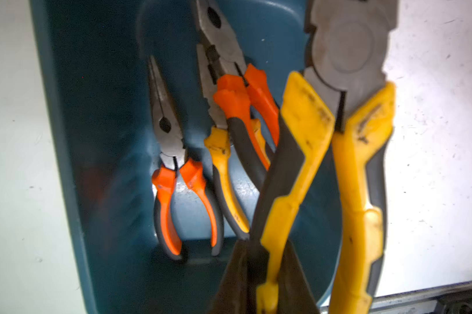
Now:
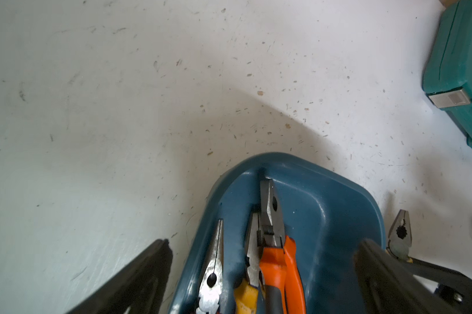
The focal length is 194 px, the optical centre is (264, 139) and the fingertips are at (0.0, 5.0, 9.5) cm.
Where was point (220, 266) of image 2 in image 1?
[169, 109]
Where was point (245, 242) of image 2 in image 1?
[199, 83]
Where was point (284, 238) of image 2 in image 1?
[245, 66]
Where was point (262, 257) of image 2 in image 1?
[216, 91]
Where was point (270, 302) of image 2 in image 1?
[235, 136]
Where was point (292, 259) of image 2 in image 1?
[261, 89]
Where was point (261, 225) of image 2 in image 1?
[208, 54]
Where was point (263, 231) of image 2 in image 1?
[211, 61]
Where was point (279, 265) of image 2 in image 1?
[231, 90]
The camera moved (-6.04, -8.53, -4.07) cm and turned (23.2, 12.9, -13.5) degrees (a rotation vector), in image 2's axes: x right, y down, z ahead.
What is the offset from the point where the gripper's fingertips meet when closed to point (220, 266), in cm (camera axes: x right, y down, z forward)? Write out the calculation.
Same point in image 1: (169, 109)
Lens distortion: small
Without the rotation = (169, 109) rotated by (-23.2, -12.9, 13.5) degrees = (109, 159)
Disparity in x = 109 - 220 = -111 px
Pixels from centre = 109 - 264 = -155 px
Depth = (focal length * move right - pixels from centre * move ahead) / disparity = (194 * (-6.04) - (-155) * (-4.07)) / (-111) = (-1171.76 - 630.85) / (-111) = -1802.61 / (-111) = 16.2 cm
Right of the camera ≈ -3.7 cm
Down from the camera ≈ 9.9 cm
Offset = (right, down, depth) - fingertips = (-3.7, 9.9, 16.2) - (0.0, 5.0, 9.5) = (-3.7, 4.9, 6.7) cm
Between the fingers? no
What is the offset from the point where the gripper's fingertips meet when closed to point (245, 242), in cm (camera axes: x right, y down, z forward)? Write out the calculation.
Same point in image 1: (199, 83)
Lens distortion: small, but non-square pixels can throw off triangulation
Estimated depth ≈ 18.2 cm
Right of the camera ≈ -1.8 cm
Down from the camera ≈ 9.0 cm
Offset = (right, down, depth) - fingertips = (-1.8, 9.0, 18.2) - (0.0, 5.0, 9.5) = (-1.8, 4.0, 8.7) cm
Between the fingers? no
